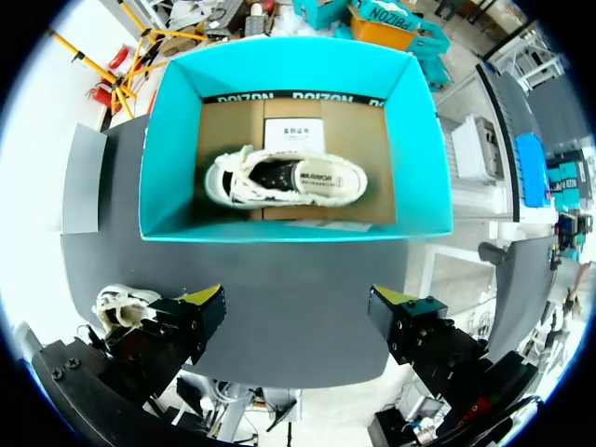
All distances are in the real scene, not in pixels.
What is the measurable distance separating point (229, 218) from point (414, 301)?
0.323 meters

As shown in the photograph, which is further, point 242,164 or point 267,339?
point 267,339

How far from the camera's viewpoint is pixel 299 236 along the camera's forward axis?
0.201 m

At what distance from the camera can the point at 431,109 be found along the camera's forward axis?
0.199m

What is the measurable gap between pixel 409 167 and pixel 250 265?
32.8 cm

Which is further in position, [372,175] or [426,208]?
[372,175]

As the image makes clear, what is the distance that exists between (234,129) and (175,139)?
0.121 m

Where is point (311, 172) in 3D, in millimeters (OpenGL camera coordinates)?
(20, 77, -308)

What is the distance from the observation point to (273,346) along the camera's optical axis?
352 millimetres

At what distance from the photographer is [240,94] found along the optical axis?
0.315m

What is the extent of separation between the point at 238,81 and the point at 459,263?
0.782 metres

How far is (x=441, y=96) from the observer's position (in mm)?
524

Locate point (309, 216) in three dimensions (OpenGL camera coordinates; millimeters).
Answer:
(19, 7, -345)

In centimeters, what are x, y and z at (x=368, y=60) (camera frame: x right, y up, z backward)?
(11.2, 25.8, -22.5)

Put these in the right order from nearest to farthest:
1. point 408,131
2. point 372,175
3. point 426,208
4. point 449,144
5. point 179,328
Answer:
point 179,328
point 426,208
point 408,131
point 372,175
point 449,144

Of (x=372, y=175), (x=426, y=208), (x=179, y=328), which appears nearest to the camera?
(x=179, y=328)

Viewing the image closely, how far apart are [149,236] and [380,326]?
10.20 inches

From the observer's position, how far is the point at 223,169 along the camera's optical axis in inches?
11.16

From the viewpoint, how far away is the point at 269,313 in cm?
35.0

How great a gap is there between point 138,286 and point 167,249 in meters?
0.156

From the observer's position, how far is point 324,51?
0.216 m

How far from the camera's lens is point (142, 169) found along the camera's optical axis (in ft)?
0.614

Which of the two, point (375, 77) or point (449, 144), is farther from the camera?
point (449, 144)
